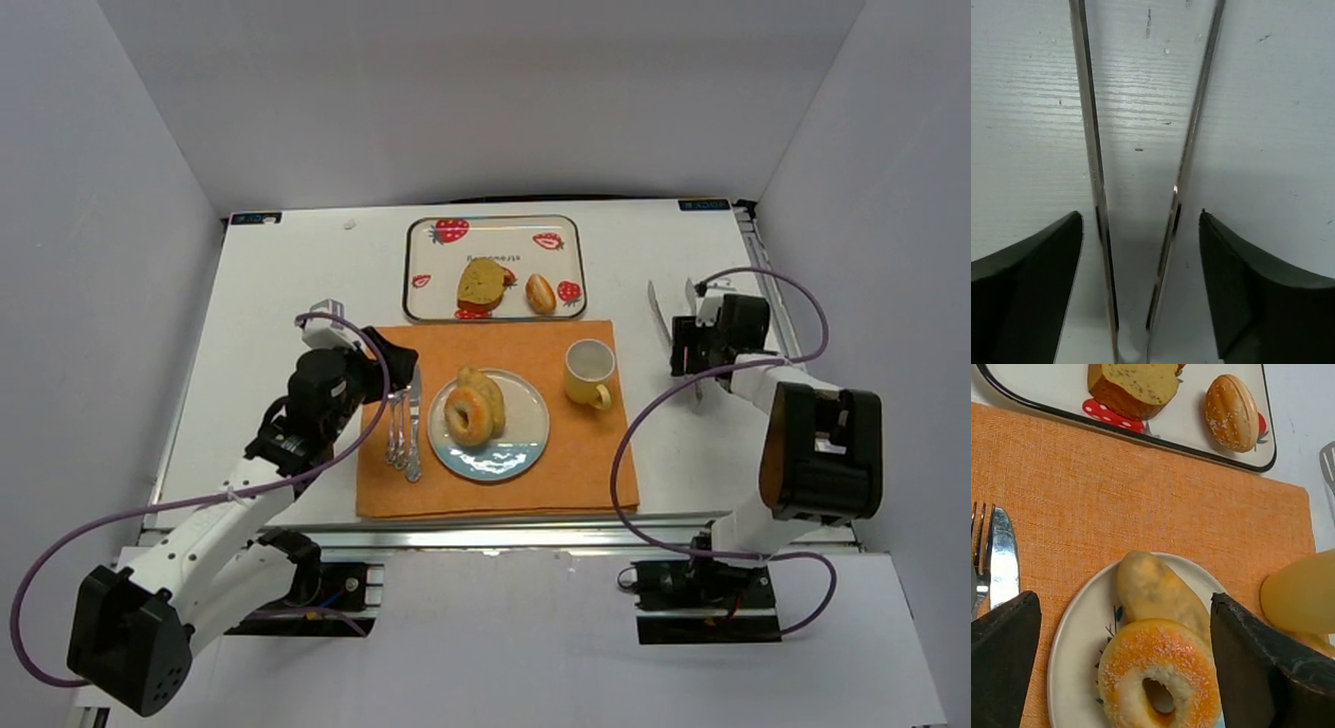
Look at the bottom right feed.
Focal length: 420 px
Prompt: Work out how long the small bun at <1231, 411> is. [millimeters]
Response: 83 mm.

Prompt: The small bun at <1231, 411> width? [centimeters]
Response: 5.3 cm.

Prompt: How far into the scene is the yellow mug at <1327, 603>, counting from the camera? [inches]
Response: 14.5 in.

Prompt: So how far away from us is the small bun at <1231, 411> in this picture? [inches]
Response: 16.7 in.

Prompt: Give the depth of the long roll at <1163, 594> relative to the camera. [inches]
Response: 12.1 in.

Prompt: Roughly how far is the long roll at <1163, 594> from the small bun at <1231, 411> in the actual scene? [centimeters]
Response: 22.5 cm.

